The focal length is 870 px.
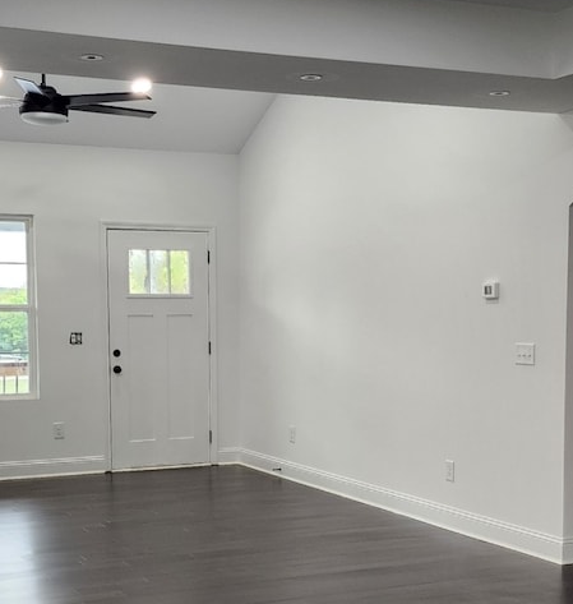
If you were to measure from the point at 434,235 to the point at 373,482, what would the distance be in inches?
71.4

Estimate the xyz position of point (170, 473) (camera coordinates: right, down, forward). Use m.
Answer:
(-1.00, 1.47, 7.45)

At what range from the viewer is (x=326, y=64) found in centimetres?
372

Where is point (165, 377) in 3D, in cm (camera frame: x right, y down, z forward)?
(-108, 67, 771)

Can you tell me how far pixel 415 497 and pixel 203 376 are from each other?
2.70 meters

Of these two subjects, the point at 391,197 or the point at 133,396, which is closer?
the point at 391,197

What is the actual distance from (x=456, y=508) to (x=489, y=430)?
0.59 m

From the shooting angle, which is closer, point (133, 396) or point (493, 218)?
point (493, 218)

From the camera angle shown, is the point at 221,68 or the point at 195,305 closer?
the point at 221,68

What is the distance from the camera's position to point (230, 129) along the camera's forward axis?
7577 mm

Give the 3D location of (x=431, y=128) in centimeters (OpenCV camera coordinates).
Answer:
(94, -112, 565)

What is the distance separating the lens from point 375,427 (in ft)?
20.2

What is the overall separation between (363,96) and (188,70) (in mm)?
956

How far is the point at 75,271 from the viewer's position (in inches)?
292

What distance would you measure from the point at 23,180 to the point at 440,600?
496cm

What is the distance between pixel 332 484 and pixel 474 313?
1.99 m

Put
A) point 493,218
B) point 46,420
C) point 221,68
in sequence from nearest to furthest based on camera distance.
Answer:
1. point 221,68
2. point 493,218
3. point 46,420

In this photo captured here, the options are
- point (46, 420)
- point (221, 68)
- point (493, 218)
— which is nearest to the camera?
point (221, 68)

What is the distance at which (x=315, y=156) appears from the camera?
22.4 ft

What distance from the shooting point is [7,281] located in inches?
288

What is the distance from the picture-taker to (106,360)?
295 inches

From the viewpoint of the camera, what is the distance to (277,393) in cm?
736

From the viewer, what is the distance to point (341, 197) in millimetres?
6537
